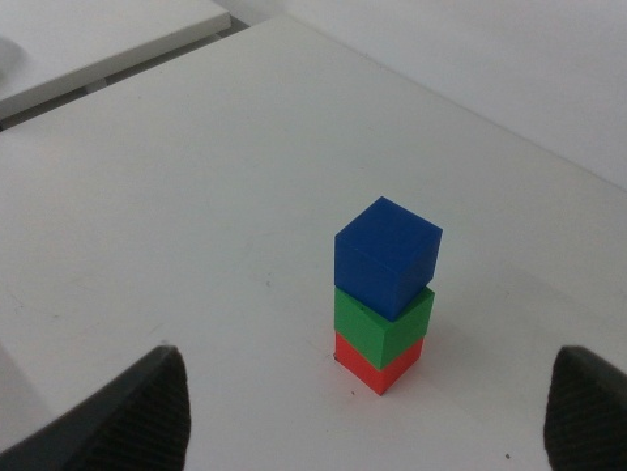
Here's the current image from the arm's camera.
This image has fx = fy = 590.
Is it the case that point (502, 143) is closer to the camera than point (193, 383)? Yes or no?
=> no
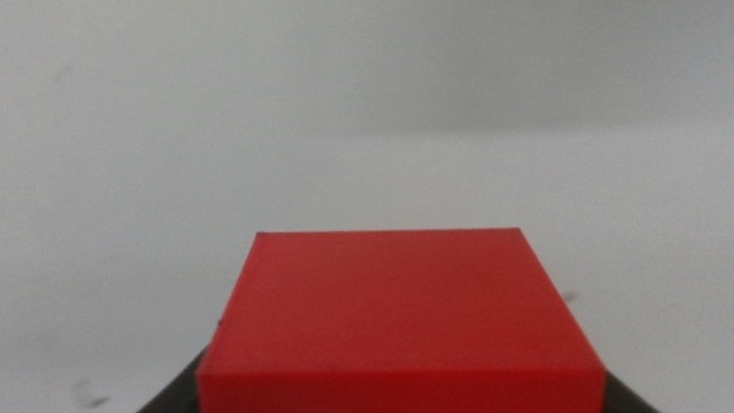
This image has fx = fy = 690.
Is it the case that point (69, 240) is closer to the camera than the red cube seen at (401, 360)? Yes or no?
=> no
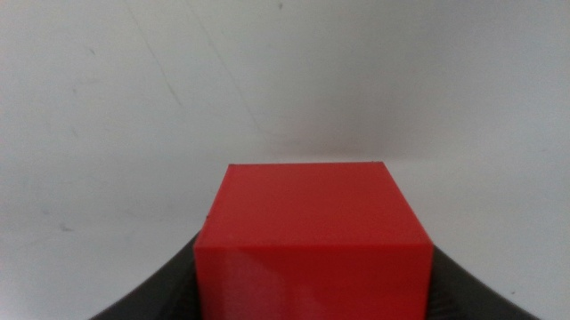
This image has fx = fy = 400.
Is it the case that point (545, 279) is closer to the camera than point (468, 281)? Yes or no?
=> no
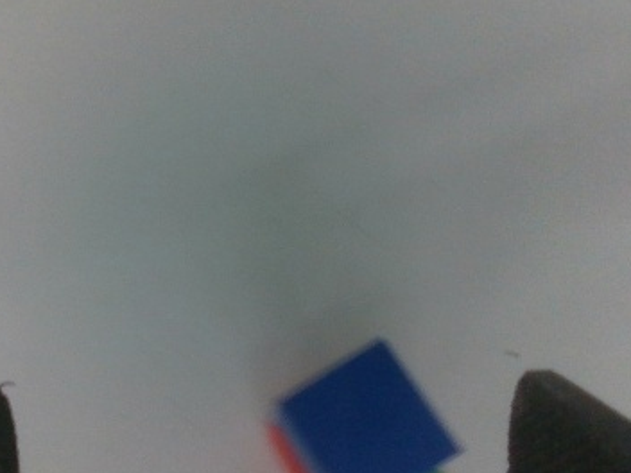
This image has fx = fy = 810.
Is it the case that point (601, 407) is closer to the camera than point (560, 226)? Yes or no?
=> yes
